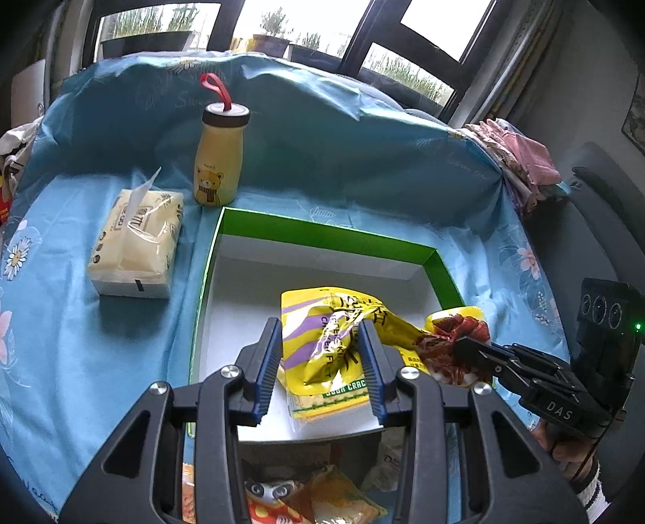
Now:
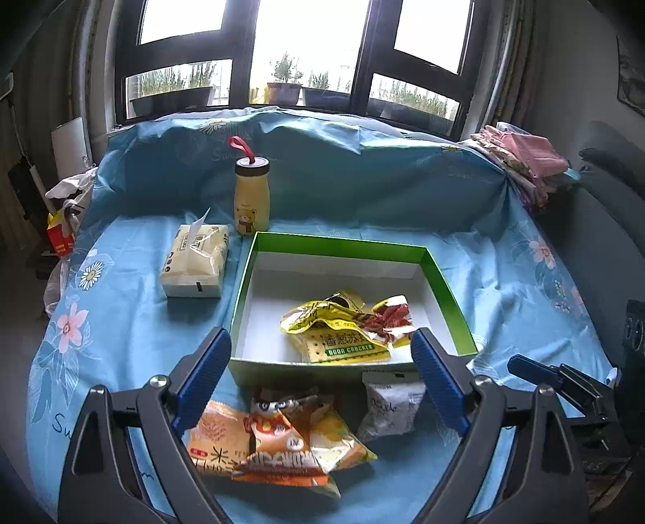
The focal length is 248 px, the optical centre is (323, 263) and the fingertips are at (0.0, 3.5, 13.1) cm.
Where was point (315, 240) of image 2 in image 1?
[299, 224]
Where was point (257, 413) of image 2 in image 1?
[248, 497]
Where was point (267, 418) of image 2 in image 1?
[261, 504]
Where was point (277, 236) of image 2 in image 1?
[251, 216]
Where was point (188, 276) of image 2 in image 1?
[123, 271]
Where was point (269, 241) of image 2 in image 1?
[240, 221]
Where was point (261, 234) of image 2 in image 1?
[230, 211]
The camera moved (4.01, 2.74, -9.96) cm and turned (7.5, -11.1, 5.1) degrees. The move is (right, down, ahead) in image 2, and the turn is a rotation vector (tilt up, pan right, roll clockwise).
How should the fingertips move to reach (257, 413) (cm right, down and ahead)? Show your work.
Same point in image 1: (248, 497)
Lens distortion: too large to triangulate
Estimated depth: about 18.7 cm
Right of the camera: about -5.9 cm
Down from the camera: about 13.4 cm
From the fingertips = (right, down, depth) - fingertips = (-5.9, 13.4, 18.7) - (0.0, 3.5, 13.1) = (-5.9, 9.9, 5.6) cm
Between the fingers? no
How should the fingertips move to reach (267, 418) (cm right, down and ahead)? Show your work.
Same point in image 1: (261, 504)
Lens distortion: too large to triangulate
Estimated depth: about 17.9 cm
Right of the camera: about -4.9 cm
Down from the camera: about 13.4 cm
From the fingertips = (right, down, depth) - fingertips = (-4.9, 13.4, 17.9) - (0.0, 3.5, 13.1) = (-4.9, 9.9, 4.8) cm
Between the fingers? no
